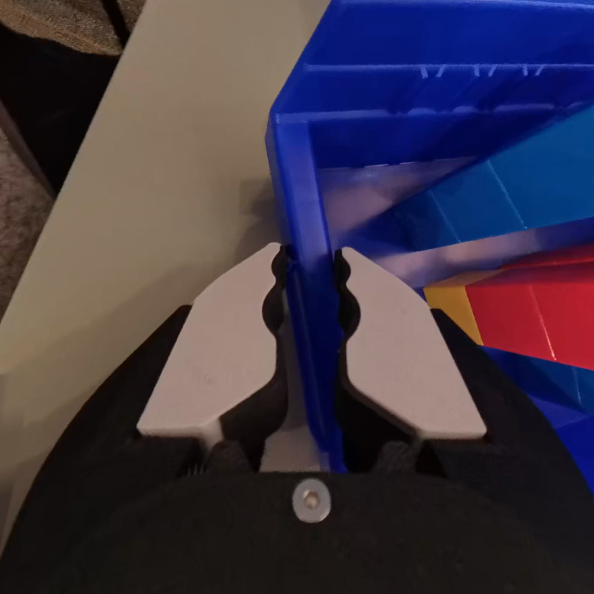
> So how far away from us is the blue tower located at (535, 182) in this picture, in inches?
about 4.3 in
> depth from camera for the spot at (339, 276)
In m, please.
about 0.124 m
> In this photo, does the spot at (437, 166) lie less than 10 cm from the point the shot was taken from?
no
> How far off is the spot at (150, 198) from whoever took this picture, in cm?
about 16.8 cm
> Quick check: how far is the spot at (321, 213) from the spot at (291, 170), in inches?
about 0.8 in
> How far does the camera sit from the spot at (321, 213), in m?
about 0.134 m
